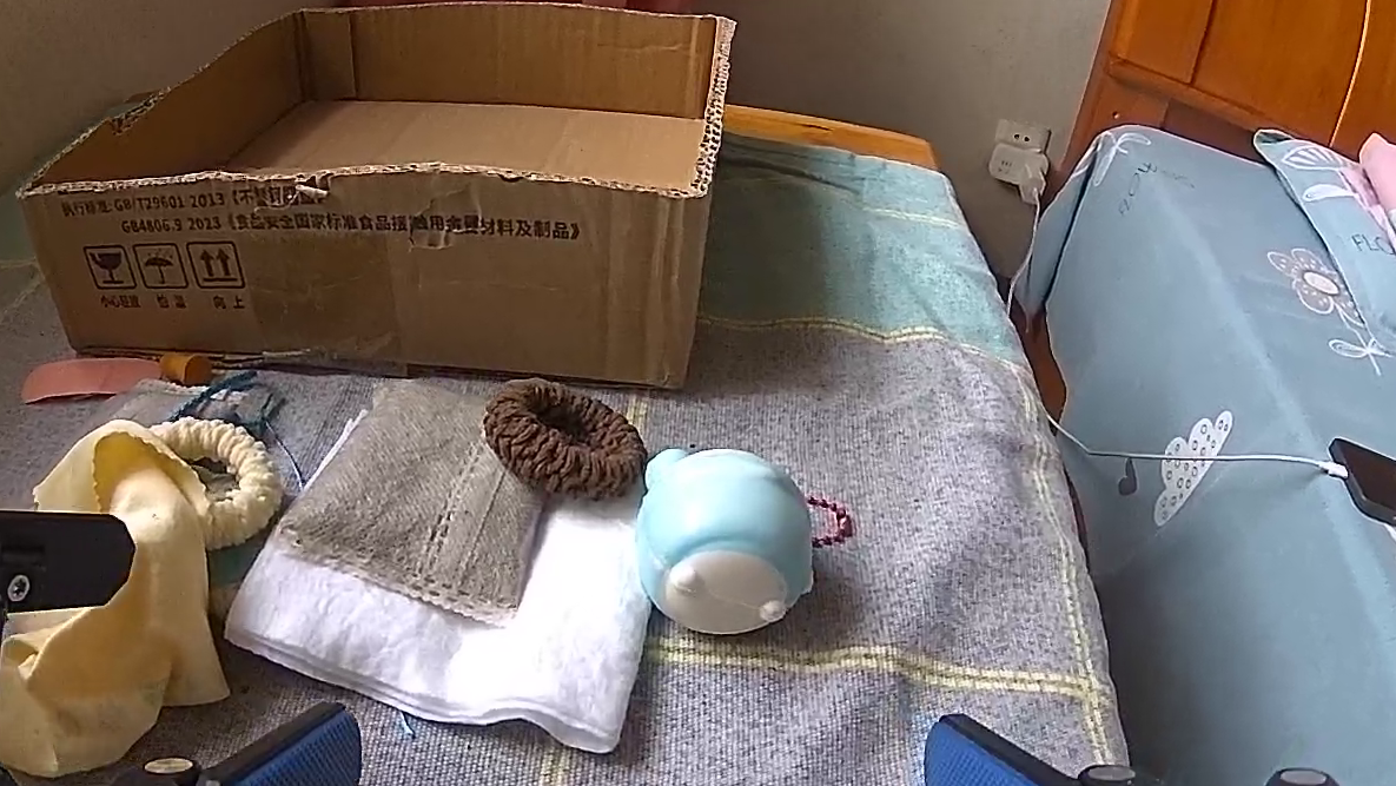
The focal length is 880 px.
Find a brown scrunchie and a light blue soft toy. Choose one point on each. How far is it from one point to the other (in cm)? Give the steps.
Brown scrunchie: pixel (554, 435), depth ≈ 24.5 cm
Light blue soft toy: pixel (723, 526), depth ≈ 21.0 cm
Difference in the image plane ≈ 5.1 cm
Depth difference = 24.5 - 21.0 = 3.5 cm
Total distance = sqrt(difference in the image plane^2 + depth difference^2) = sqrt(5.1^2 + 3.5^2) = 6.2 cm
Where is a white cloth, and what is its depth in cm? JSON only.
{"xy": [560, 664], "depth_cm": 21.4}
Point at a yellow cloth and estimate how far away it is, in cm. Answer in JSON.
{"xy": [83, 685], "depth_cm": 17.8}
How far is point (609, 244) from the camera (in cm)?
25.6
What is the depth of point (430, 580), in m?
0.225
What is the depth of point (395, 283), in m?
0.272
